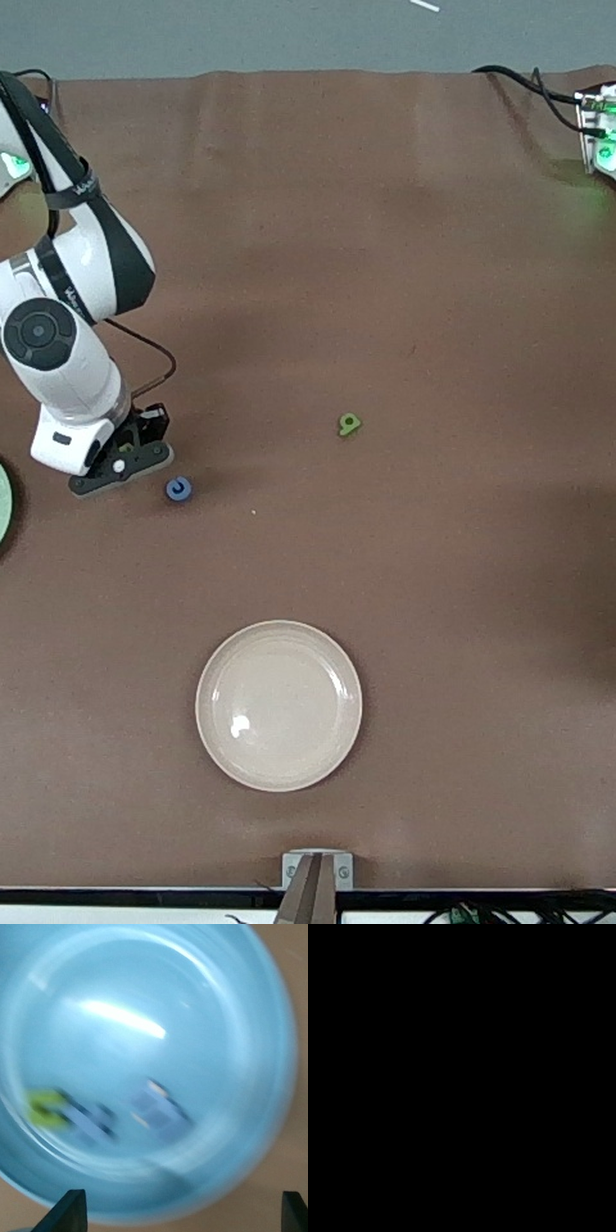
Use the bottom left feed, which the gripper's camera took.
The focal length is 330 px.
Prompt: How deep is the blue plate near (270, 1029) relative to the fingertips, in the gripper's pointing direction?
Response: roughly 2.8 centimeters

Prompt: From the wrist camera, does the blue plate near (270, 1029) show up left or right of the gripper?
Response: right

